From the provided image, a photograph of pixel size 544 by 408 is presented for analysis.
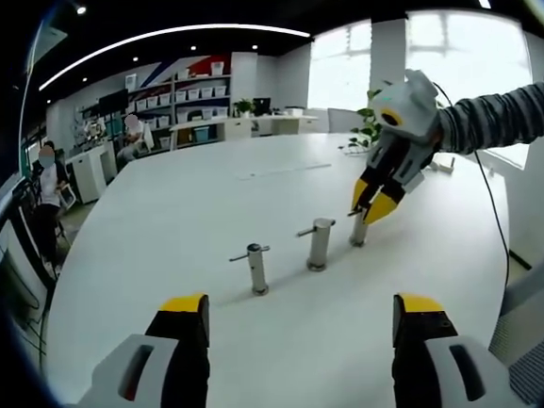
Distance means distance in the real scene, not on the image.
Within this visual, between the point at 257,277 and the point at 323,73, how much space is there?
4331 mm

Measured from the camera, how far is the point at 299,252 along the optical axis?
0.851 ft

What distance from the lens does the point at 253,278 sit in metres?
0.192

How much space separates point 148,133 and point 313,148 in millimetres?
4029

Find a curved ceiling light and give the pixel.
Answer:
(225, 25)

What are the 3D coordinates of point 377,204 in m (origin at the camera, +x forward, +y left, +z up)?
(0.221, -0.129, 0.001)

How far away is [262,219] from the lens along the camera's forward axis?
339 millimetres

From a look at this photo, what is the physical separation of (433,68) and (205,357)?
3021 millimetres

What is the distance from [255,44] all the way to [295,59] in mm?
1300

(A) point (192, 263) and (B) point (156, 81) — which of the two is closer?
(A) point (192, 263)

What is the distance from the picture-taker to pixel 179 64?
3847 mm

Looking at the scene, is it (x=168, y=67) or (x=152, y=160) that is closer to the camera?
(x=152, y=160)

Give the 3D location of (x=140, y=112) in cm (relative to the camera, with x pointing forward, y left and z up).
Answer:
(383.1, 336.4, 228.1)

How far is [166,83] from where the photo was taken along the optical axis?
3.774 metres

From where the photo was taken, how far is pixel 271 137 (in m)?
1.121

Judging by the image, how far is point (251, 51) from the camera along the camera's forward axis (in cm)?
432.5

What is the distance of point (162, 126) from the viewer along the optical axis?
4172 mm

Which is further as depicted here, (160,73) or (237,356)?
(160,73)
